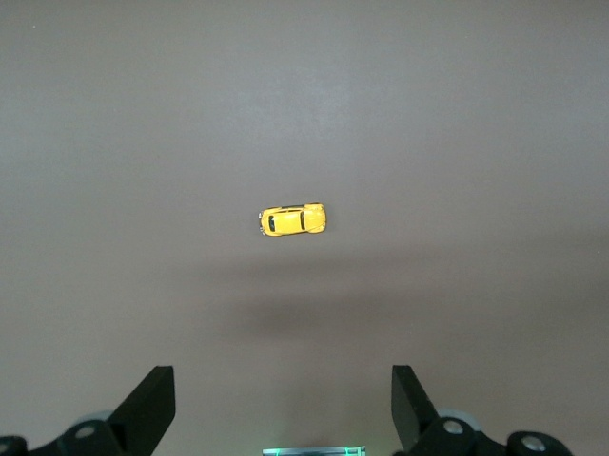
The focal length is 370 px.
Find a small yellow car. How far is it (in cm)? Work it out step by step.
Location: (282, 220)
Edges: (260, 224), (325, 216)
Apparent size = sqrt((325 - 260)^2 + (224 - 216)^2) = 65 px
Real size: about 10.7 cm
Distance from the camera = focal length * real size / apparent size = 370 * 10.7 / 65 = 60.9 cm
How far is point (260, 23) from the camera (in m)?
0.569
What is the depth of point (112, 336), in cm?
66.0
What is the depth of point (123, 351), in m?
0.665
